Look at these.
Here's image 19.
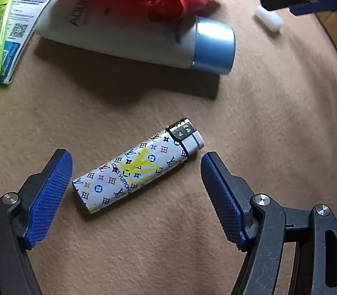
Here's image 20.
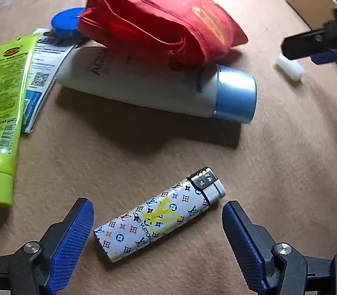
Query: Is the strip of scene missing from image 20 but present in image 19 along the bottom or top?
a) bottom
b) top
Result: a
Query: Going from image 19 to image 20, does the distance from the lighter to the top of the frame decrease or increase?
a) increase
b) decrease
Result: a
